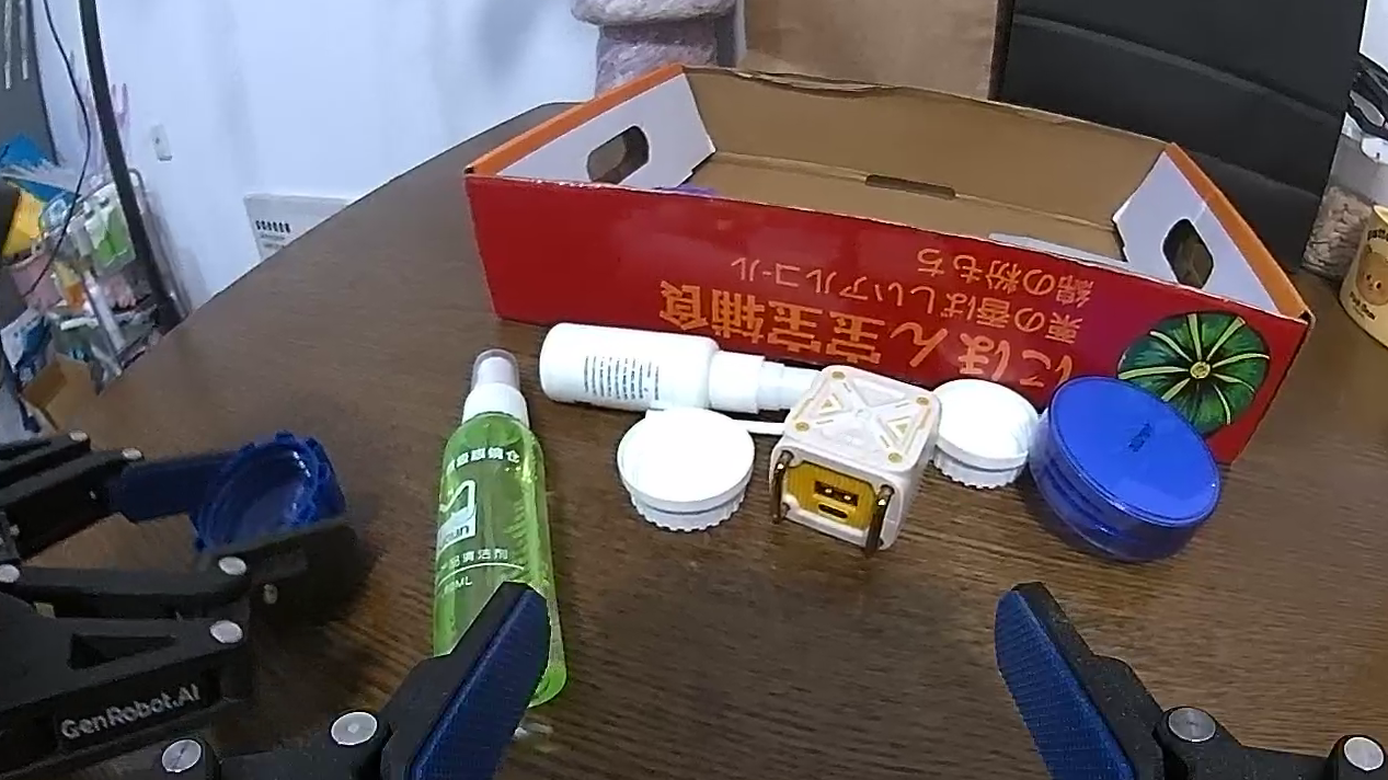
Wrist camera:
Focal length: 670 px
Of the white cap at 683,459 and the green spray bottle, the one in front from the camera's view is the green spray bottle.
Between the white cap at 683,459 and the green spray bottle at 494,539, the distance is 0.065 m.
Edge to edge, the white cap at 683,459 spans 0.040 m.
